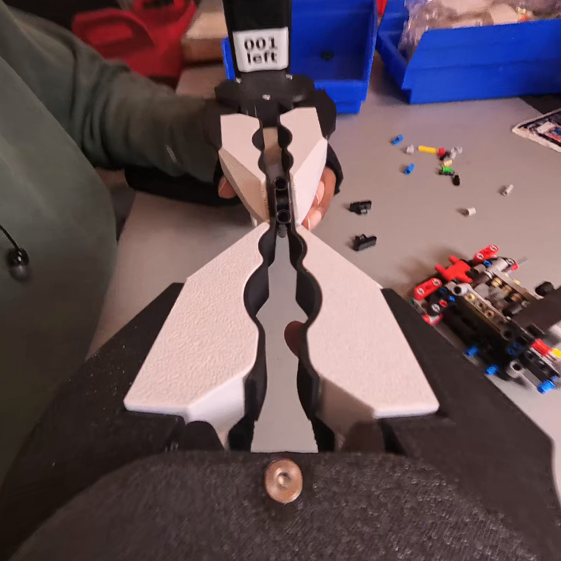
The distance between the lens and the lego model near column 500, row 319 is 21.5 centimeters.
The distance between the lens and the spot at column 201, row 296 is 9.2 centimeters.
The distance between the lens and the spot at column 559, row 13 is 41.3 centimeters.
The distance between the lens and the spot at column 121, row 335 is 8.1 centimeters.
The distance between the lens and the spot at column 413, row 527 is 4.8 centimeters.
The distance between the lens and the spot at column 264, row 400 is 22.6 centimeters.
